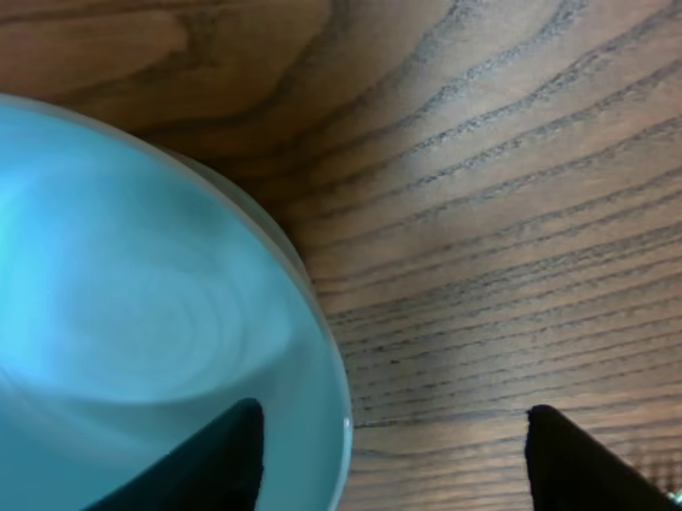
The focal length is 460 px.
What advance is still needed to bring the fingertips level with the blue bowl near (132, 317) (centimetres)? 3.6 centimetres.
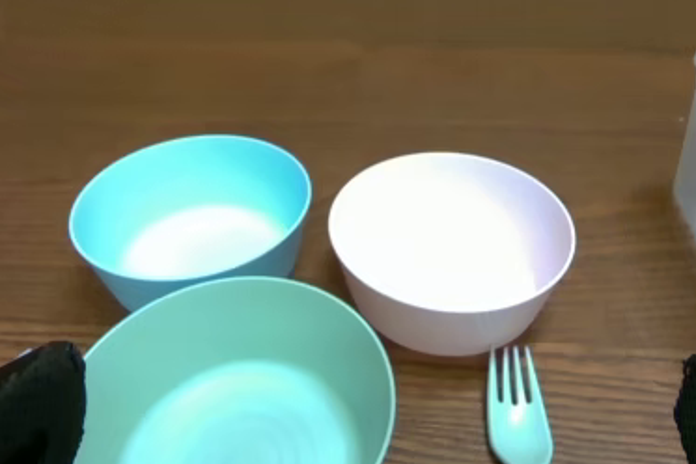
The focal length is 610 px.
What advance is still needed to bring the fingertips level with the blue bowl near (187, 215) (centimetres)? 23.7 centimetres.
